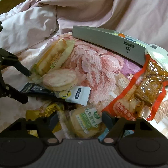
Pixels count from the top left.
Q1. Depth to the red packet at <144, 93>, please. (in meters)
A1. 0.122 meters.

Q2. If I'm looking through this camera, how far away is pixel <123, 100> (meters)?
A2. 0.152 meters.

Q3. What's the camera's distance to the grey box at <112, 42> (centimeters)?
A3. 18.6 centimeters.

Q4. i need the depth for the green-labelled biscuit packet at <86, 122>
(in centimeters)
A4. 12.8 centimeters.

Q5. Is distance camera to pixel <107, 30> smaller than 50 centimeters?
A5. Yes.

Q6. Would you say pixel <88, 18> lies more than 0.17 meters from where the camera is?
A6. Yes.

